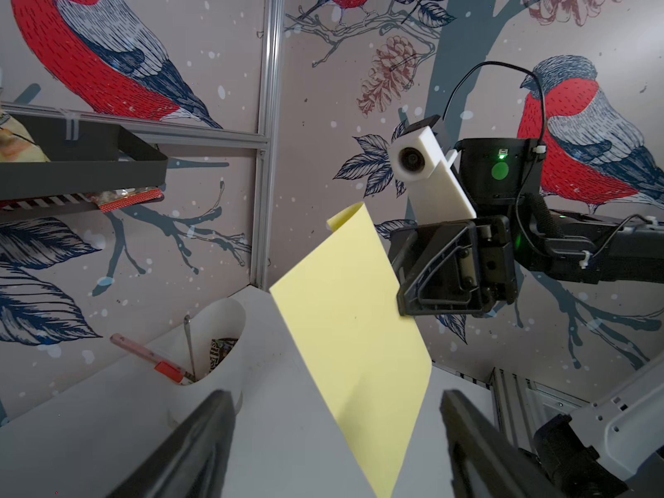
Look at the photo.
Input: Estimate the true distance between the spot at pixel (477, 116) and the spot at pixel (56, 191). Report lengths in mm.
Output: 702 mm
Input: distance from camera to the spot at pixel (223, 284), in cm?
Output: 85.0 cm
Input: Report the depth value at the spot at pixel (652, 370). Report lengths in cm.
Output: 33.4 cm
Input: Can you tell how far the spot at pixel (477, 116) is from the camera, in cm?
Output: 59.0 cm
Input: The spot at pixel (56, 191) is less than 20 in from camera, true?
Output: yes
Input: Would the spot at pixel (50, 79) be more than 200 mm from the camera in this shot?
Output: yes
